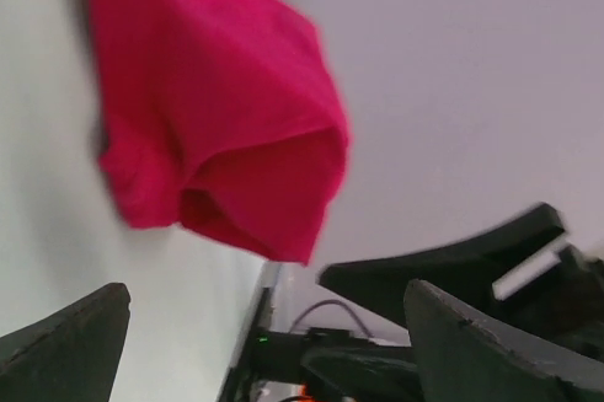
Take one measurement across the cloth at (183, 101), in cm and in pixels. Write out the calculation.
True size ≈ 13.7 cm
Opposite edges: (102, 108), (335, 90)
Apparent size = sqrt((335 - 102)^2 + (108 - 90)^2) = 234 px
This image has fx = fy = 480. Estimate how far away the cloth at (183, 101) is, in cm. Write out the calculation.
Distance = focal length * true size / apparent size = 480 * 13.7 / 234 = 28.1 cm
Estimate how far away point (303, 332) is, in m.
0.953
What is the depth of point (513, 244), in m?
0.235
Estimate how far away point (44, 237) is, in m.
0.207
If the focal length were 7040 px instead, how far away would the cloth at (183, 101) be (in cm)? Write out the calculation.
Distance = focal length * true size / apparent size = 7040 * 13.7 / 234 = 412.2 cm
